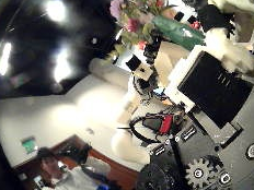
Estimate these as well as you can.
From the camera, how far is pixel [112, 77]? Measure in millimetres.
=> Roughly 2750 millimetres from the viewpoint.
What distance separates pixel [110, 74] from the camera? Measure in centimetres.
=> The depth is 274.2 centimetres.
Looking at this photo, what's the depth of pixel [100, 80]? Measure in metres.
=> Around 3.041 metres.
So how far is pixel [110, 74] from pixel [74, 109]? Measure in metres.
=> That's roughly 1.527 metres.
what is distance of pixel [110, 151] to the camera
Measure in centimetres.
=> Estimated at 145.0 centimetres.
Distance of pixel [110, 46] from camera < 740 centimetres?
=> yes
